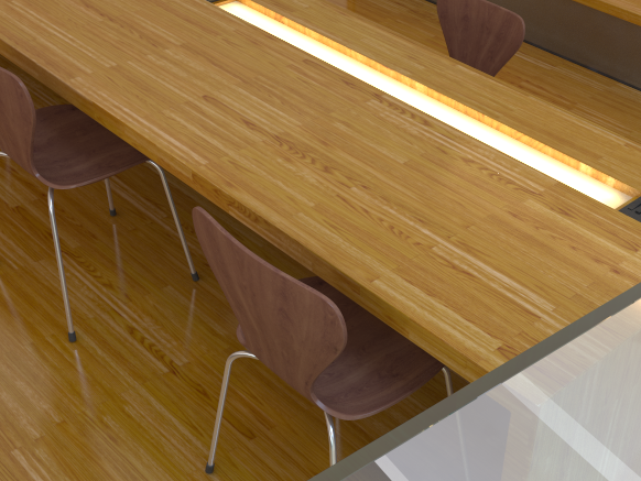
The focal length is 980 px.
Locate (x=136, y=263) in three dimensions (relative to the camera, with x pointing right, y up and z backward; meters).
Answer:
(-0.50, -0.06, -2.70)

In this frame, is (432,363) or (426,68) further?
(426,68)

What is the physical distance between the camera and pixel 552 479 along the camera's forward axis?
1.46 m

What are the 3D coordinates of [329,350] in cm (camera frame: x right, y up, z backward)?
(2, -17, -155)

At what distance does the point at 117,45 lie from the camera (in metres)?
2.41

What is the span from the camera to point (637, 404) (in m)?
1.53

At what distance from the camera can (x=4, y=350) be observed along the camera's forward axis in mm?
2427

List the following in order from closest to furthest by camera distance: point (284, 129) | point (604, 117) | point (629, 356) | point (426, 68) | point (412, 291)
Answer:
point (629, 356), point (412, 291), point (284, 129), point (426, 68), point (604, 117)

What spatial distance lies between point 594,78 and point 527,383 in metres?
3.35

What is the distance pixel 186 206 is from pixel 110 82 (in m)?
0.73

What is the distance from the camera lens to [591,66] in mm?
4402

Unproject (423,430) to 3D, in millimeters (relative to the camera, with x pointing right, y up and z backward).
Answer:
(122, -226, -1154)

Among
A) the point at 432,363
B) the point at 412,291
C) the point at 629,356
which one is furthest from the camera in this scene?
the point at 432,363

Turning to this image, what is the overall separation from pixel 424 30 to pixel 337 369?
10.6ft

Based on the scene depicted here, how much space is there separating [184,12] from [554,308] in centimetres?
142

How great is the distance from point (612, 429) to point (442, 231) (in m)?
0.47

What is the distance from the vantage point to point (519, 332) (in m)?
1.54

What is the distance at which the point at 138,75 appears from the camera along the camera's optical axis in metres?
2.28

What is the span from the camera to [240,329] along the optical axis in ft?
6.15

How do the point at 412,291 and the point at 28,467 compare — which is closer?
the point at 412,291

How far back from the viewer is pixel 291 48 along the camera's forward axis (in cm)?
240

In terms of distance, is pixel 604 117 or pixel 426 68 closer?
pixel 426 68

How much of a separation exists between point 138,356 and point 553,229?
1.11m
